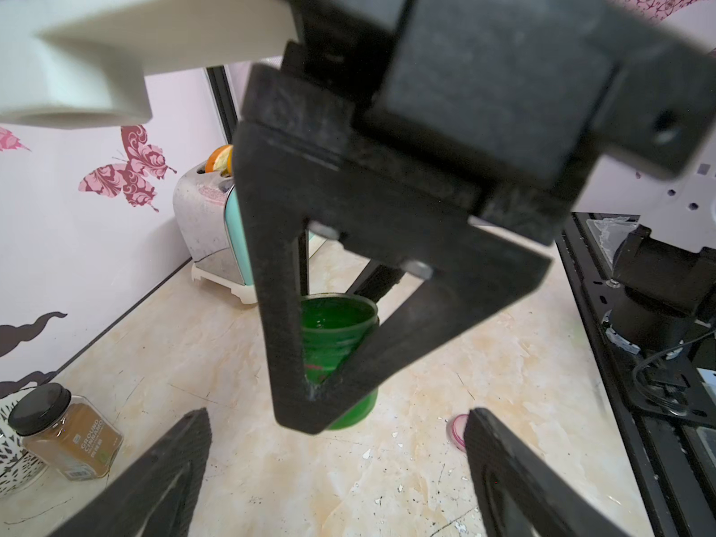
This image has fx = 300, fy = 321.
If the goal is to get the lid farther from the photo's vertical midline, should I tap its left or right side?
right
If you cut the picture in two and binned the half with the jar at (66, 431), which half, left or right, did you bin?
left
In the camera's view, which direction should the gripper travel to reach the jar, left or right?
left
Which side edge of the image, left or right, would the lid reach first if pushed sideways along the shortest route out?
left
